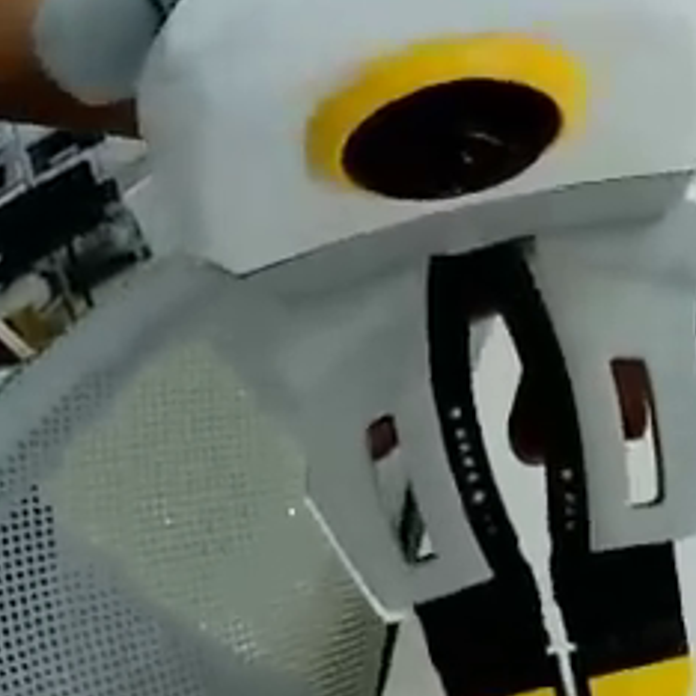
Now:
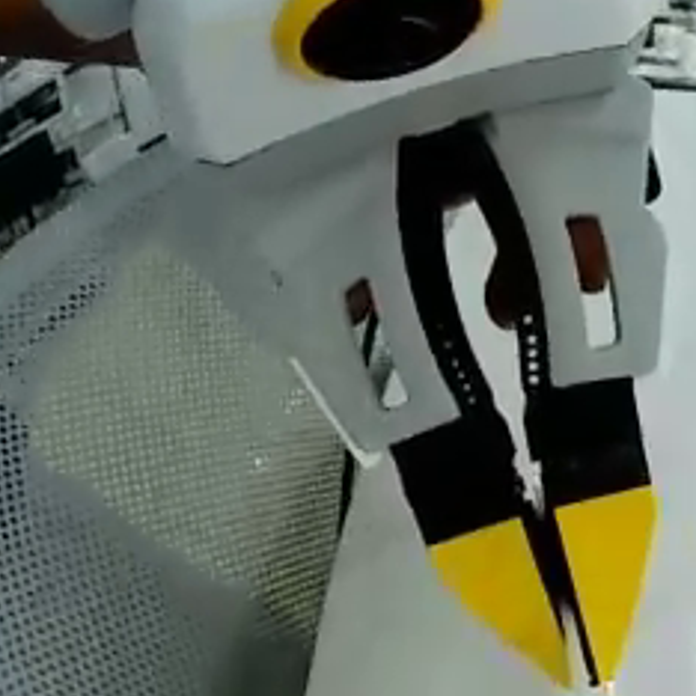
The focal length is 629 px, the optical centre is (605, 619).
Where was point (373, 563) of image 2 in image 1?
[417, 688]
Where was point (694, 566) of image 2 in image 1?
out of view
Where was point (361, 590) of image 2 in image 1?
out of view
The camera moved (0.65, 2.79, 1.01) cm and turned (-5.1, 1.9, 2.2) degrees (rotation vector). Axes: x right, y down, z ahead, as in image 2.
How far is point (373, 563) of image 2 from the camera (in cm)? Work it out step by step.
In image 1: (417, 688)
Lens distortion: too large to triangulate
Estimated depth ≈ 21.2 cm
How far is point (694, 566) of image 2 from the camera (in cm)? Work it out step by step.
In image 1: out of view, so can't triangulate
Estimated depth ≈ 22.1 cm
